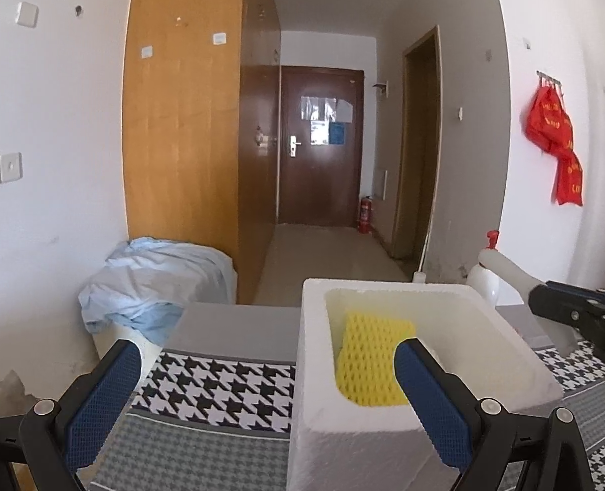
Input: Range to the houndstooth tablecloth near (215, 403)?
Output: 32 centimeters
Input: is pixel (14, 296) further away than 130 centimeters from cam
Output: nope
Input: Report the depth value at the white foam box near (354, 442).
Output: 13 centimeters
